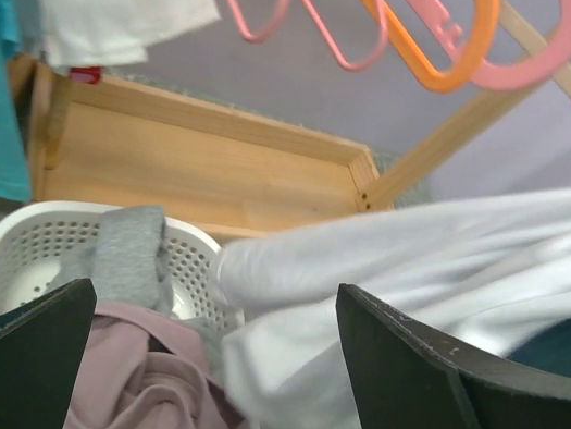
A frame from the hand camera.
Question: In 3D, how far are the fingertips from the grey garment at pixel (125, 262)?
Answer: 23.5 centimetres

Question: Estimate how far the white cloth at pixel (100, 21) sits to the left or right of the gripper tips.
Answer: 7.3 centimetres to the left

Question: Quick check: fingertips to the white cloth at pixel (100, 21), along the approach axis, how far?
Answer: 17.4 centimetres

